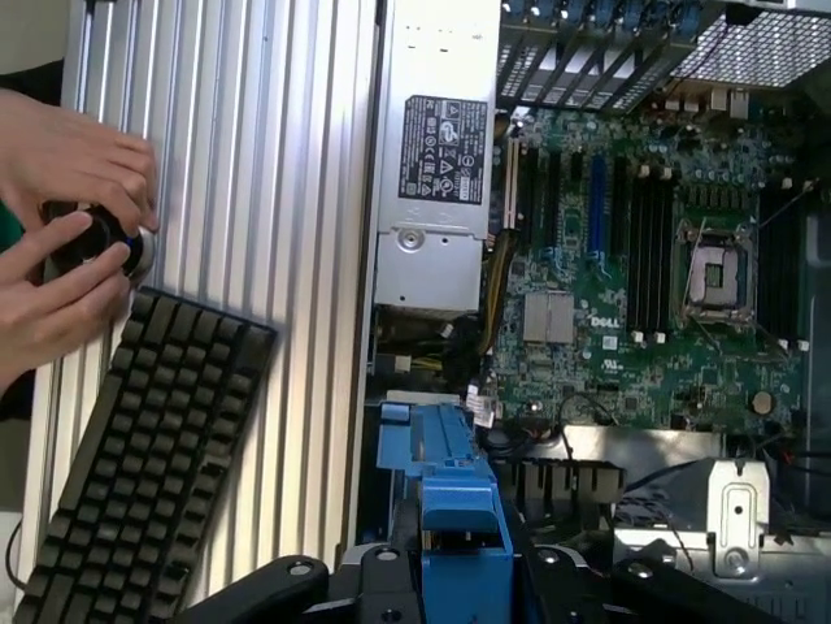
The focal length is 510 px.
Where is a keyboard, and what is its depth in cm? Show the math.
Location: (135, 455)
Edges: (78, 452), (215, 501)
Size in the image = √((215 - 78)² + (501 - 452)²) = 145 px
Actual size ≈ 12.1 cm
Distance = focal length · actual size / size in the image = 510 · 12.1 / 145 = 42.6 cm
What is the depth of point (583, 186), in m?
0.47
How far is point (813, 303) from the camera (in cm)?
46.8
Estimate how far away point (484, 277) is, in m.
0.39
